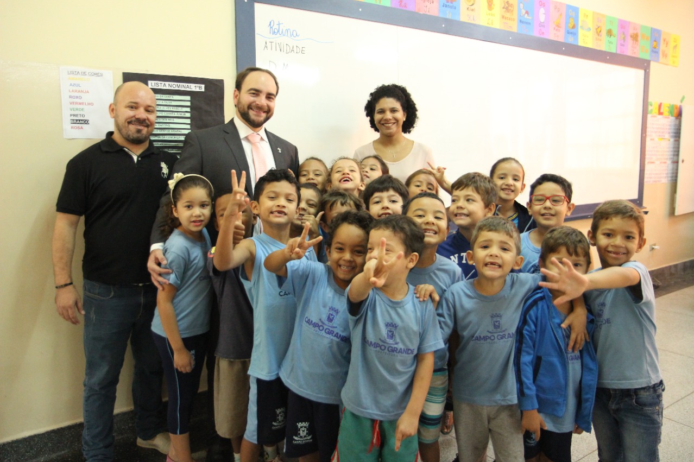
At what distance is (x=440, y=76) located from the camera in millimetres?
3043

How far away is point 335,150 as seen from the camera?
2697 millimetres

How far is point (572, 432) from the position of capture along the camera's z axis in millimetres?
1481

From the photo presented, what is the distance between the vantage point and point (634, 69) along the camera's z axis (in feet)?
13.8

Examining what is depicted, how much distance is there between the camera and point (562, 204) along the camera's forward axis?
1.87 m

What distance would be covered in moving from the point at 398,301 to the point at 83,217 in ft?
5.04

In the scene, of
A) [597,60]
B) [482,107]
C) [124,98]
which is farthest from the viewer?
[597,60]

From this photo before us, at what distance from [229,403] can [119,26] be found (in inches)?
66.1

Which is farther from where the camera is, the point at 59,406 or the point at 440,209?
the point at 59,406

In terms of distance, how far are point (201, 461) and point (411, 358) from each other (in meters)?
1.24

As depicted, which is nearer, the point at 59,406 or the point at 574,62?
the point at 59,406

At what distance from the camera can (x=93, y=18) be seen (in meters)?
1.93

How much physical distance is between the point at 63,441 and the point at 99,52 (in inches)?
68.3

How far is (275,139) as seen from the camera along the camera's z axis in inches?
87.2

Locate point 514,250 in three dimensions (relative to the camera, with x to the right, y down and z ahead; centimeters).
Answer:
(53, 6, 142)

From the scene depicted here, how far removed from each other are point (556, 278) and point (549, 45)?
9.65 ft

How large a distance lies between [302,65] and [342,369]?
1738 millimetres

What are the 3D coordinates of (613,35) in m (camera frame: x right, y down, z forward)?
(2.38, -1.74, 4.01)

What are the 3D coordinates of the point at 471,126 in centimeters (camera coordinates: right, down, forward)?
(90, -75, 325)

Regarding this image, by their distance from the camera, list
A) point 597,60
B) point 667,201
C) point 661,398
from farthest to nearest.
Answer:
point 667,201 > point 597,60 > point 661,398

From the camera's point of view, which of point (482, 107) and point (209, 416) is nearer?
point (209, 416)

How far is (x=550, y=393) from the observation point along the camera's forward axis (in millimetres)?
1413

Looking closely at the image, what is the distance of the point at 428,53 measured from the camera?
296 cm
